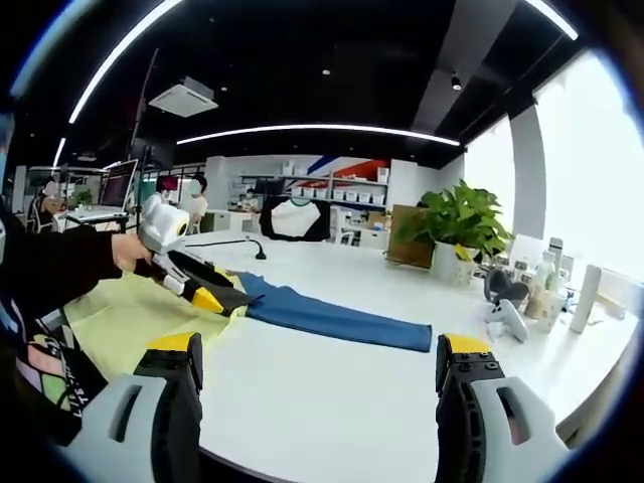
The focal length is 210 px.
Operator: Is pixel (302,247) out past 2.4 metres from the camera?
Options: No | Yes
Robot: No
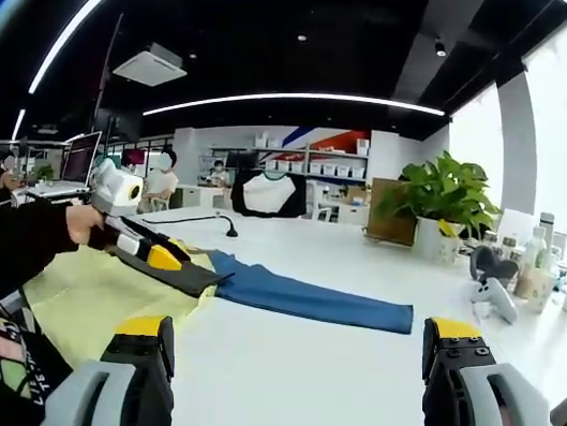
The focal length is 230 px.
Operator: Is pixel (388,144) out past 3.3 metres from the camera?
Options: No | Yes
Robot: Yes
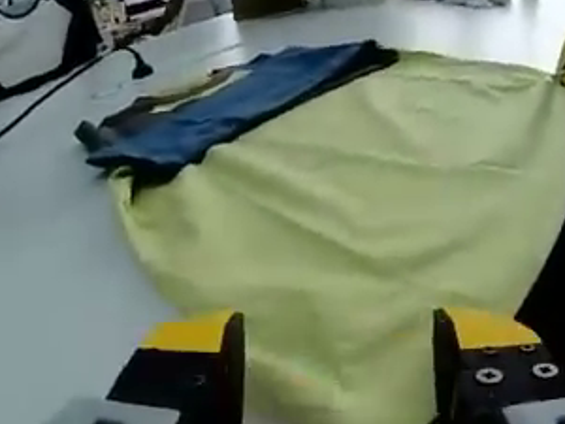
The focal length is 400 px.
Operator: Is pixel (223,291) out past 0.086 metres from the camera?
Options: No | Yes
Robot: Yes
